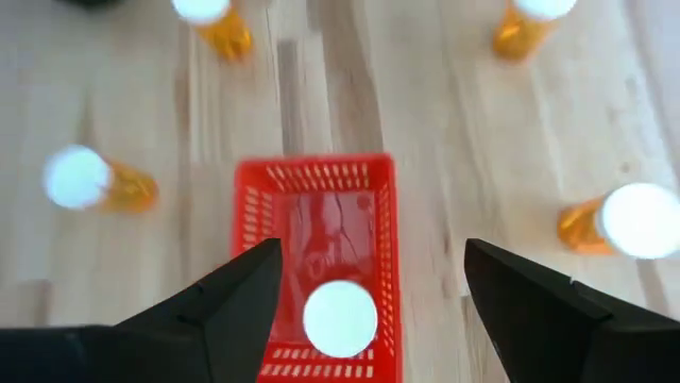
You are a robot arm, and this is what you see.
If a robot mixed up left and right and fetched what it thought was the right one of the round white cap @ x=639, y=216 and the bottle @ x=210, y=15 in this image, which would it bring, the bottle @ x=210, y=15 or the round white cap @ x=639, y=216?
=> The bottle.
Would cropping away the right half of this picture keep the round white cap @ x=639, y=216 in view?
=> No.
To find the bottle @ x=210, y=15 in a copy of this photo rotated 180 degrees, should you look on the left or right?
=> Right.
